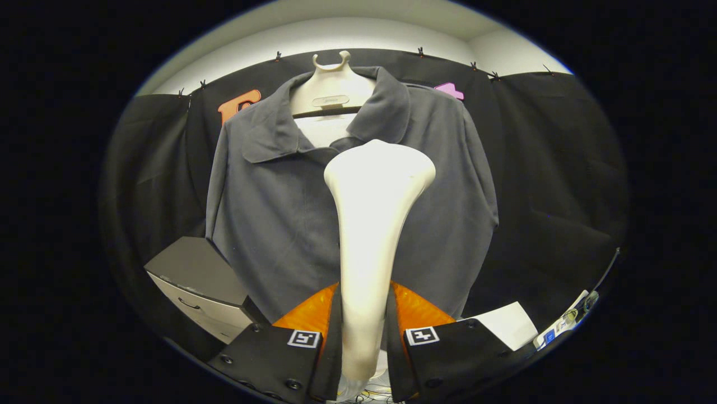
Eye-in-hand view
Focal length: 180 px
measured depth of the spot at pixel x=415, y=135	21.0 cm.
viewer distance to the grey polo shirt seen at x=269, y=213	22.3 cm.
the white garment steamer seen at x=372, y=224 distance from viewpoint	11.2 cm.
spatial distance the white garment steamer seen at x=372, y=224 to the spot at pixel x=231, y=239	24.1 cm.
the spot at pixel x=478, y=100 distance to camera	70.2 cm.
the spot at pixel x=445, y=318 depth value	7.2 cm.
lens-to-spot at pixel x=262, y=256 distance	22.7 cm.
the spot at pixel x=344, y=86 depth	20.5 cm.
